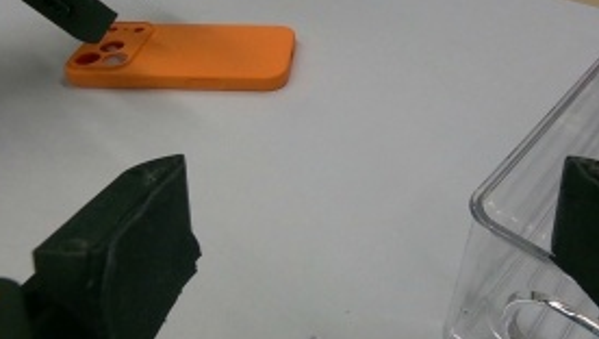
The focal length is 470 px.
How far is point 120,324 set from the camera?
0.227 ft

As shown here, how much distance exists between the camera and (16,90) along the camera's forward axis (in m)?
0.328

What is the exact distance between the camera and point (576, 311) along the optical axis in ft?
0.378

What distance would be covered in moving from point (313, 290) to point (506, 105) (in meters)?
0.177

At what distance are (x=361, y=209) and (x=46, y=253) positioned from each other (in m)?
0.181

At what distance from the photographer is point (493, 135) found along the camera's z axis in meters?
0.268

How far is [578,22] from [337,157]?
0.257 meters

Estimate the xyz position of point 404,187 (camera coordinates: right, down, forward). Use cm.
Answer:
(5.5, 0.9, 24.1)

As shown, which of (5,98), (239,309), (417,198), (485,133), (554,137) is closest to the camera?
(554,137)

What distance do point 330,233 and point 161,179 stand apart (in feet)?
0.483

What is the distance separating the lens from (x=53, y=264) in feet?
0.209

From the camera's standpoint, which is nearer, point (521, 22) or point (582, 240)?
point (582, 240)

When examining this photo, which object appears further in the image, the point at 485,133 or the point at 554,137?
the point at 485,133

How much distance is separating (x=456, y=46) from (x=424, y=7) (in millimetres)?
71

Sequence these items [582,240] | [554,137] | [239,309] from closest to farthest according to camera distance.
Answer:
[582,240]
[554,137]
[239,309]

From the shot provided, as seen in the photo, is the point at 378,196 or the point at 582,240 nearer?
the point at 582,240

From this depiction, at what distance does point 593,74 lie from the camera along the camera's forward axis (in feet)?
0.585

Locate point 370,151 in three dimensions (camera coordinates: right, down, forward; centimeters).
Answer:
(4.0, -1.1, 26.4)

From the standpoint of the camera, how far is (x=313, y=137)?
0.904 ft

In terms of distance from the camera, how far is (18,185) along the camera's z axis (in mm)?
258

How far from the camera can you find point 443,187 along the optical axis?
0.240 meters

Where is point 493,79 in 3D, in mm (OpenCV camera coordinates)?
(133, -61, 310)

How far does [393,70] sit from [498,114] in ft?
0.257
